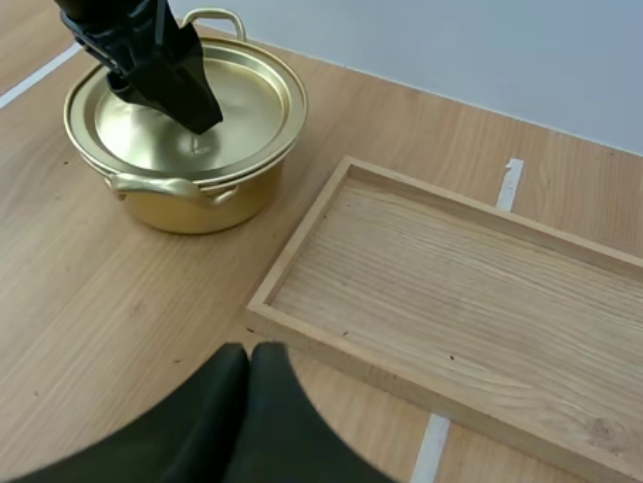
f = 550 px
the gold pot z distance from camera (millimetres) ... 319
